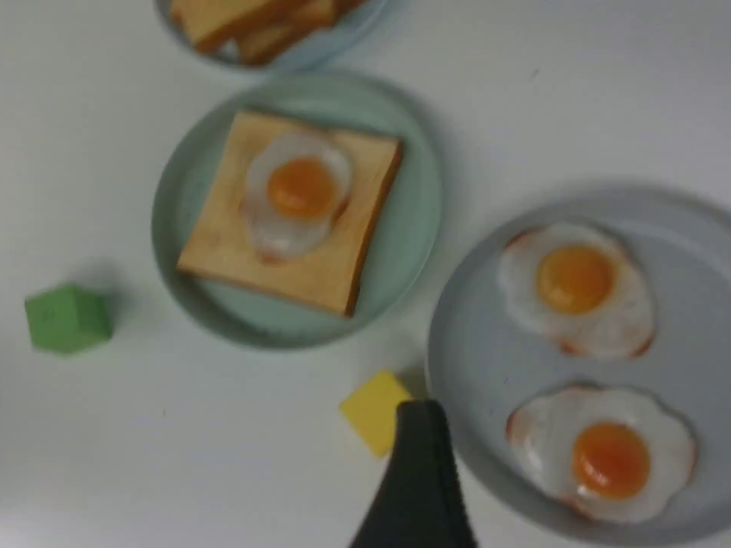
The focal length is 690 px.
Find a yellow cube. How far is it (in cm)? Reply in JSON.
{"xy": [370, 406], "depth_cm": 36.8}
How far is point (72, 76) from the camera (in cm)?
53.1
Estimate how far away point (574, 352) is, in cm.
37.8
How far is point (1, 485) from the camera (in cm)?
45.7
